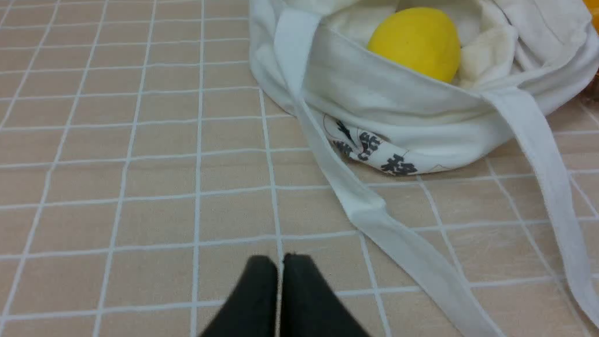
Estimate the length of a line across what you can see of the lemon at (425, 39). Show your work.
Real span ≈ 5.9 cm
Opposite edges: (383, 22), (461, 54)
Span in pixels = √((461 - 383)² + (54 - 22)²) = 84 px
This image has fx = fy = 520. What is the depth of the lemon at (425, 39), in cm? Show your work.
Depth = focal length × real span / span in pixels = 520 × 5.9 / 84 = 36.5 cm
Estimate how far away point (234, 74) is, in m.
0.427
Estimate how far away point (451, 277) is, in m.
0.256
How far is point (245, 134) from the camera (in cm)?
36.9
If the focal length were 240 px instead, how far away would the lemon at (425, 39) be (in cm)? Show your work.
Depth = focal length × real span / span in pixels = 240 × 5.9 / 84 = 16.9 cm
